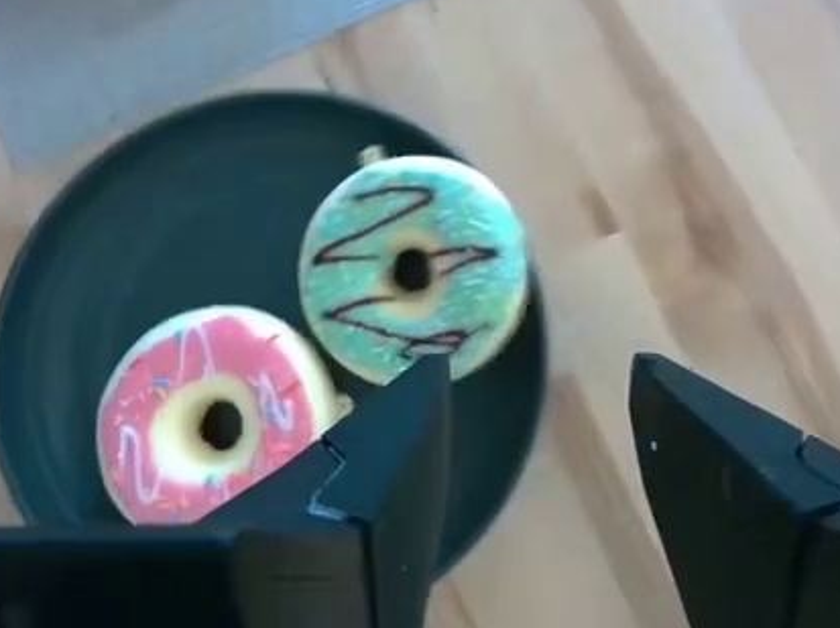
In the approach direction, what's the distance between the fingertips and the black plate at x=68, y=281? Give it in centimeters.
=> 14.1 cm along the approach axis.
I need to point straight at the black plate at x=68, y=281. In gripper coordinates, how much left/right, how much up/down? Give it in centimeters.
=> The gripper should go 17.4 cm left and 3.3 cm down.
